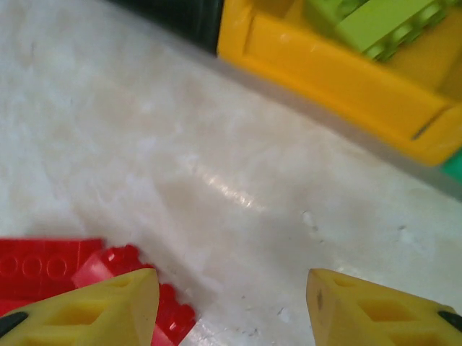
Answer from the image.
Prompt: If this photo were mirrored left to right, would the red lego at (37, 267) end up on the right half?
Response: Yes

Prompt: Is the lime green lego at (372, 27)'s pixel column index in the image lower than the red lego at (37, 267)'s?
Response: No

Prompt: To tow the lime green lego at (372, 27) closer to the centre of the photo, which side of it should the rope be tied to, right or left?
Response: Left

